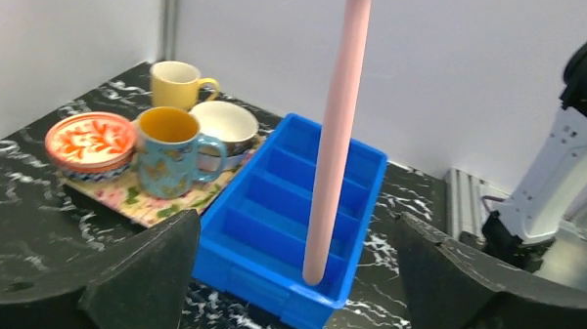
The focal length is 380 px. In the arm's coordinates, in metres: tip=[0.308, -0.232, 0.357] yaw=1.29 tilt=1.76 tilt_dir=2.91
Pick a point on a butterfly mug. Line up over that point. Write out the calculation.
Butterfly mug: at (157, 169)
Spot straight below the gripper: (293, 221)
Gap right in the picture ~ -0.138 m
Gap up in the picture ~ 0.314 m
Picture right, in the arm's axes = (cos(yaw), sin(yaw)) = (cos(1.29), sin(1.29)) = (0.277, 0.961)
Picture up, in the arm's axes = (-sin(yaw), cos(yaw)) = (-0.961, 0.277)
Move = gap right * picture right + gap up * picture up = -0.138 * (0.277, 0.961) + 0.314 * (-0.961, 0.277) = (-0.340, -0.046) m
New position = tip + move = (0.308, -0.232) + (-0.340, -0.046) = (-0.032, -0.278) m
Length of the move = sqrt((-0.340)**2 + (-0.046)**2) = 0.343 m
Lined up to begin with (within 0.02 m)? 0.343 >= 0.02, so no
